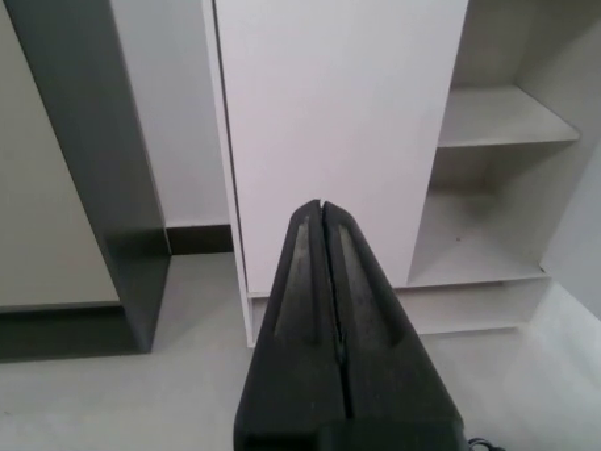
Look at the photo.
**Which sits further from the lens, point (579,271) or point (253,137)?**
point (579,271)

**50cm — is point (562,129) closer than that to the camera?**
no

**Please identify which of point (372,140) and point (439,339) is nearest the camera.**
point (372,140)

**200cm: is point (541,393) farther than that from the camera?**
no

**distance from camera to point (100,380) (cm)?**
approx. 72.2cm

